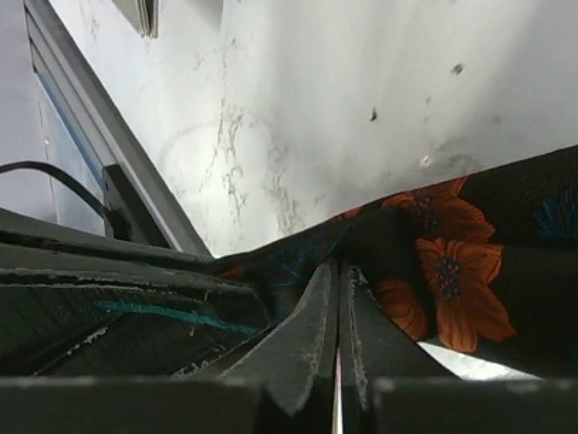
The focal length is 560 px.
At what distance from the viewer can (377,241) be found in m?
0.139

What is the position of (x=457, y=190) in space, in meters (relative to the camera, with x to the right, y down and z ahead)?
(0.038, -0.006, 0.123)

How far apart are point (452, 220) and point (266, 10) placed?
0.099 meters

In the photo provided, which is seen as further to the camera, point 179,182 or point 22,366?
point 179,182

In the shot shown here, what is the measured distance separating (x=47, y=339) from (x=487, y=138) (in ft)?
0.368

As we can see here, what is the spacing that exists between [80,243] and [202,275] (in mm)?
32

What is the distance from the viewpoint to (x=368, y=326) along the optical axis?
0.099 metres

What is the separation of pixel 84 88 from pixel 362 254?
0.336m

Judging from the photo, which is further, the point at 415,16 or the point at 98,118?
the point at 98,118

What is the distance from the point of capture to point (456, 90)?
0.123 m

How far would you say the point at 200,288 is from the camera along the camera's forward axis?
14.4 centimetres

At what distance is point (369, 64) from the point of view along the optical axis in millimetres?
145

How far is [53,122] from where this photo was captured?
539 mm

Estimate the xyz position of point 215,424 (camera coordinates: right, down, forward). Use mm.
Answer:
(-4, 12, 34)

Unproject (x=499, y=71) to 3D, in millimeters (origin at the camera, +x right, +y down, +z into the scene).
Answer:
(44, -31, 111)

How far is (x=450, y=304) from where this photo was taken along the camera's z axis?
0.412 ft

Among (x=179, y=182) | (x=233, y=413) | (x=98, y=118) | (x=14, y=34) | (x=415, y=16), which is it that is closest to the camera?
(x=233, y=413)

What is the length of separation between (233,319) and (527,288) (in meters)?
0.076

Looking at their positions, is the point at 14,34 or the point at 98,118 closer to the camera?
the point at 98,118

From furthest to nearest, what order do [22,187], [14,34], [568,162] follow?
[22,187] > [14,34] > [568,162]

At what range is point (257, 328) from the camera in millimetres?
153

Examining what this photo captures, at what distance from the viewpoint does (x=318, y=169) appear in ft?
0.594

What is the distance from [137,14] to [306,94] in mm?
70
